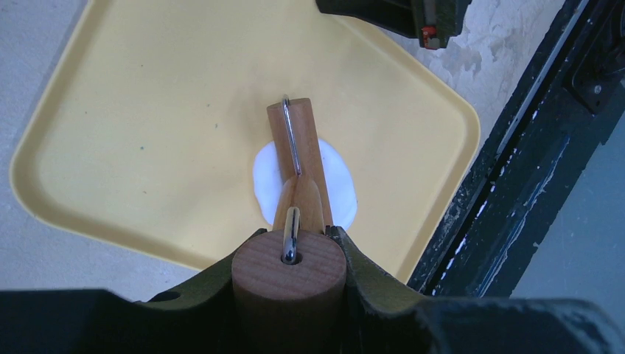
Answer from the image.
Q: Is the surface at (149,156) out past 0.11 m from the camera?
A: yes
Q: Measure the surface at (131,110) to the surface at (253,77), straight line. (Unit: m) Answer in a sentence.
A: In the real scene, the surface at (131,110) and the surface at (253,77) are separated by 0.082 m, point to point.
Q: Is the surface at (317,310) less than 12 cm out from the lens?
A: yes
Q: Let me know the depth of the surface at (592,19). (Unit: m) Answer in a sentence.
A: The z-distance from the camera to the surface at (592,19) is 0.326 m.
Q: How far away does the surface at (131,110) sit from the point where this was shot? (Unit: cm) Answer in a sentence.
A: The estimated depth of the surface at (131,110) from the camera is 20.3 cm.
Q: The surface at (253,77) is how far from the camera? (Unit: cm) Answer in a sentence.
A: From the lens, the surface at (253,77) is about 22.4 cm away.
